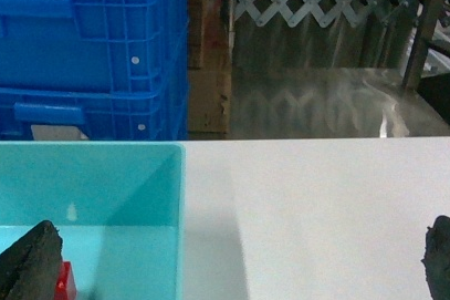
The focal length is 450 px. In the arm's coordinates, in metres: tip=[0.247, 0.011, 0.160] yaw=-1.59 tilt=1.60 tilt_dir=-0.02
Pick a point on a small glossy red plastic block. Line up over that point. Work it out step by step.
Small glossy red plastic block: at (64, 297)
Going straight down, the gripper lands: below the picture
Gap right in the picture ≈ -0.118 m
Gap up in the picture ≈ 0.172 m
Picture right, in the arm's axes = (cos(yaw), sin(yaw)) = (cos(-1.59), sin(-1.59)) = (-0.019, -1.000)
Picture up, in the arm's axes = (-sin(yaw), cos(yaw)) = (1.000, -0.019)
Move = gap right × picture right + gap up × picture up = -0.118 × (-0.019, -1.000) + 0.172 × (1.000, -0.019) = (0.174, 0.115) m
Goal = tip + move = (0.247, 0.011) + (0.174, 0.115) = (0.421, 0.126) m
Length of the move = √(0.174² + 0.115²) = 0.209 m
Lined up already (within 0.02 m)? 0.209 ≥ 0.02, so no
